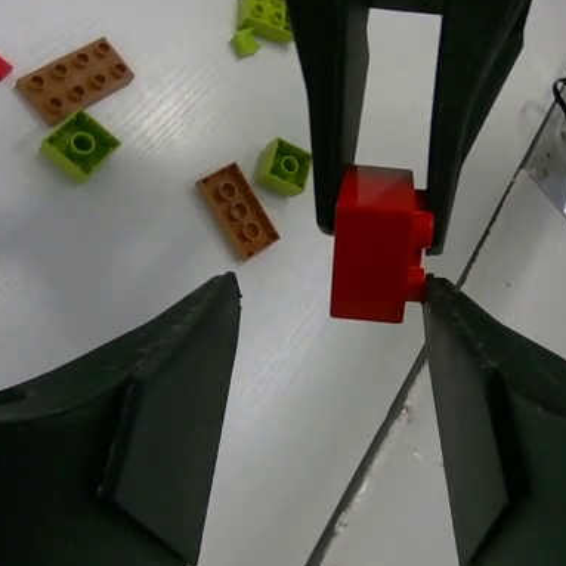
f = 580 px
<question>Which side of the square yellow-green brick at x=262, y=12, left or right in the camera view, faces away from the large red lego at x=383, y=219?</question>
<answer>left</answer>
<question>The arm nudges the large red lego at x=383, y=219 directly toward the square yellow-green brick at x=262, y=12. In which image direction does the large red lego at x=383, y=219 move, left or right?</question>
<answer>left</answer>
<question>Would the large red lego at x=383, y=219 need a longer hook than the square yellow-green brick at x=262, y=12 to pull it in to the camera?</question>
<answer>no</answer>
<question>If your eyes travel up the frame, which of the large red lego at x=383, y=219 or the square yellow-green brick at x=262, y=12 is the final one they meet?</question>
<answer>the square yellow-green brick</answer>
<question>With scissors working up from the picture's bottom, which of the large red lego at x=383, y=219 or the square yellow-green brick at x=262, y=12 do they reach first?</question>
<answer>the large red lego</answer>
